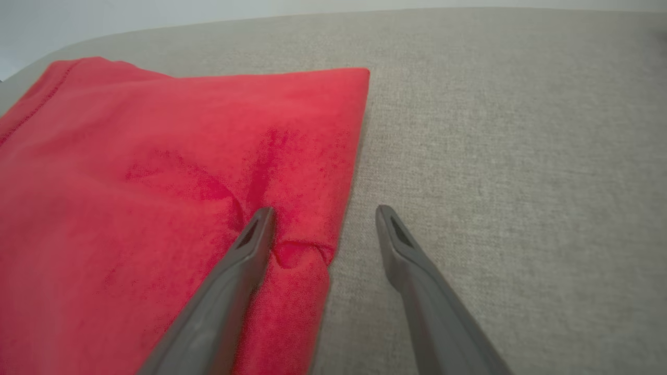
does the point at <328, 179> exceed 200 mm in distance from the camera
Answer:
no
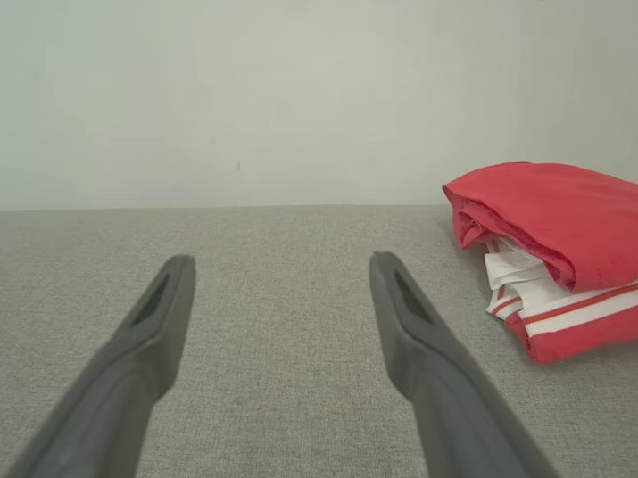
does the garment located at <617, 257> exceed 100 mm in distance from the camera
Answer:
yes
